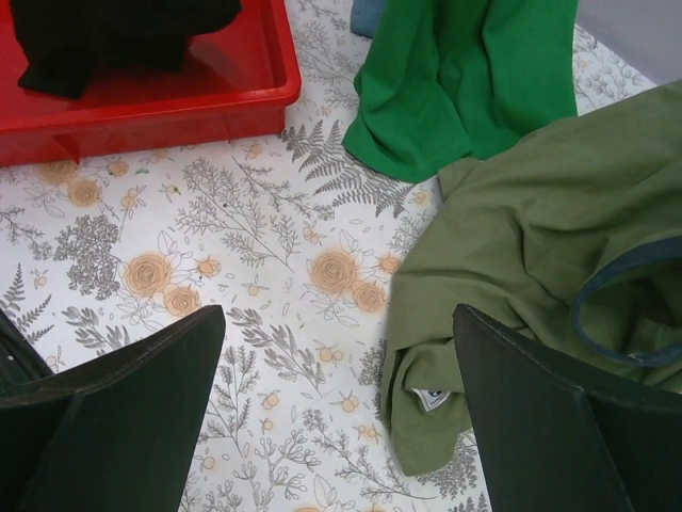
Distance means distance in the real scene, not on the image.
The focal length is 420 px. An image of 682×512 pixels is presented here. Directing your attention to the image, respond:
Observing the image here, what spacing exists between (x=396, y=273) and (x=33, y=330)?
1.066 ft

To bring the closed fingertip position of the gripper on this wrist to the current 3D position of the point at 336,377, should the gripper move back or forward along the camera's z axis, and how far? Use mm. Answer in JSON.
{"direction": "forward", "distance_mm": 221}

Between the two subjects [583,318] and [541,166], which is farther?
[541,166]

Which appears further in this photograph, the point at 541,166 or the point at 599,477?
the point at 541,166

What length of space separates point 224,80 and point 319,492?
41.5cm

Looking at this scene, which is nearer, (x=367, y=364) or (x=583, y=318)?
(x=583, y=318)

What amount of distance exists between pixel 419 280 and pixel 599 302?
0.140 meters

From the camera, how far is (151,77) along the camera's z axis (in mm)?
443

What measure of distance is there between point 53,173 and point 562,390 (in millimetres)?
470

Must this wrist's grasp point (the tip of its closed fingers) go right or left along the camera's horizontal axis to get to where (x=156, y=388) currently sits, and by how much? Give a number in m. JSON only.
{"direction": "left", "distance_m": 0.041}

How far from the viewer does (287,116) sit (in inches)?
17.71

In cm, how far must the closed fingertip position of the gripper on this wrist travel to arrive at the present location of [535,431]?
7.7

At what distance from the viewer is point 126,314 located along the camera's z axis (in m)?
0.369

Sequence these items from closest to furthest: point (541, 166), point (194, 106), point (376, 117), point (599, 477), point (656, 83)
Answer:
point (599, 477), point (194, 106), point (541, 166), point (376, 117), point (656, 83)

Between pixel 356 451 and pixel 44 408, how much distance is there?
0.329 metres

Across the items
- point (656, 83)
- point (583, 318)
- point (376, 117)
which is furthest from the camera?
point (656, 83)

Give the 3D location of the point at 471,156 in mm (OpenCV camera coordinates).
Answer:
(139, -112, 447)

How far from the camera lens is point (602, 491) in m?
0.067

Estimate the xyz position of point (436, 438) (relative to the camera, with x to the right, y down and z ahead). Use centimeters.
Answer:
(7.8, 14.6, 34.2)

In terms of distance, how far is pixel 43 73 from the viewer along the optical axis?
0.411 m

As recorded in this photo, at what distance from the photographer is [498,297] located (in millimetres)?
365

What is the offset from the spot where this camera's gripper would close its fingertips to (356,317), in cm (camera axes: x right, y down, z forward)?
(1.5, 3.3, 24.0)

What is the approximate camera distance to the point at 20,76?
427mm

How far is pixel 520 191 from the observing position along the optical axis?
0.383m

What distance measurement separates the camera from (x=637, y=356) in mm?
249

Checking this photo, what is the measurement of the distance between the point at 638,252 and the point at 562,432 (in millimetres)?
246

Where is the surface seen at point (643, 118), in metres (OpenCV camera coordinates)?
(0.275, -0.129, 0.378)
